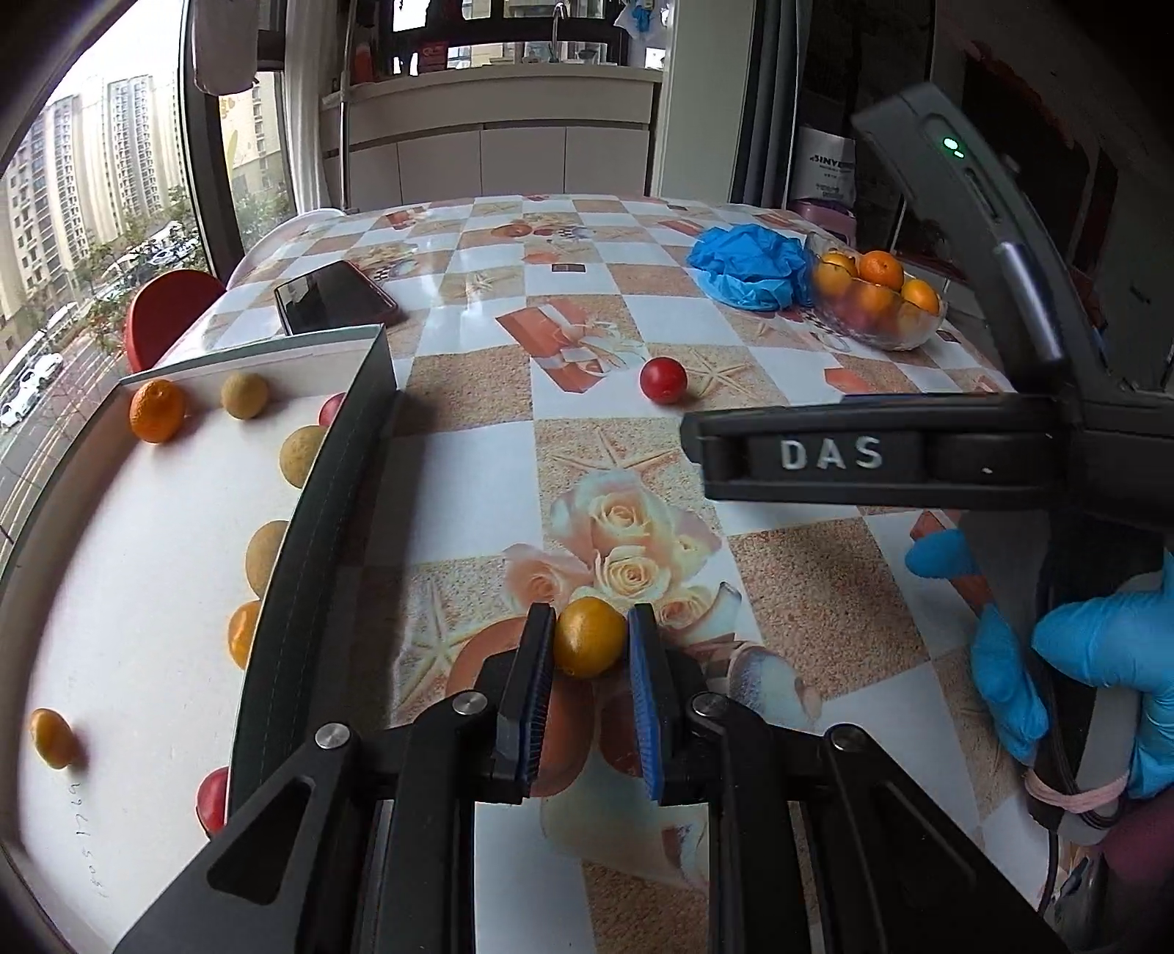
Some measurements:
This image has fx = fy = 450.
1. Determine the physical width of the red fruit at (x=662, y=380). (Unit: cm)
2.2 cm.
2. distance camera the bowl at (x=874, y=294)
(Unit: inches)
9.1 in.
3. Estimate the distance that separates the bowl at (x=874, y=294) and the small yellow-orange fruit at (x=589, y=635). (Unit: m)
0.278 m.
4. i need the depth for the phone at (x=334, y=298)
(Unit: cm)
26.3 cm.
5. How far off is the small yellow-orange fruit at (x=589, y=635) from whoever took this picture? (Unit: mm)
113 mm.
